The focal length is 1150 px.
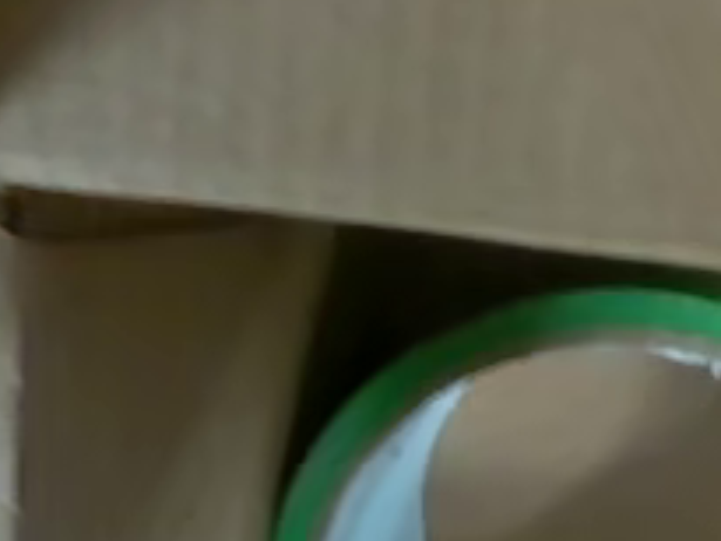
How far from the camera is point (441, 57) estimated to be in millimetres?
82

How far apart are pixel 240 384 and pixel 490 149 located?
0.059 m

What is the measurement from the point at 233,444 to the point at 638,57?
0.237ft

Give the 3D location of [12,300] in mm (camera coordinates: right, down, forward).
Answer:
(-25, 2, 93)

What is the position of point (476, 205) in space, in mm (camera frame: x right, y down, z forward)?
(8, -5, 82)

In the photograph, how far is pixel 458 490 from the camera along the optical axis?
18.3cm

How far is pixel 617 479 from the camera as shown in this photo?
0.578 ft

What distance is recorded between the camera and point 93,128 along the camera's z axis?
0.294ft

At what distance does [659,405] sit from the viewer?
0.567ft

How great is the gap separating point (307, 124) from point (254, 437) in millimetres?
61

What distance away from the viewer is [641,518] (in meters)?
0.176

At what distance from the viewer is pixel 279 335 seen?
141 millimetres

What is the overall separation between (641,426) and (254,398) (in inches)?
2.65

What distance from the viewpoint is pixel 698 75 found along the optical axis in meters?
0.076

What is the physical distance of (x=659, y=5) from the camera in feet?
0.252

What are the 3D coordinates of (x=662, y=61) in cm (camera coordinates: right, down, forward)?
(2.1, -1.4, 7.7)
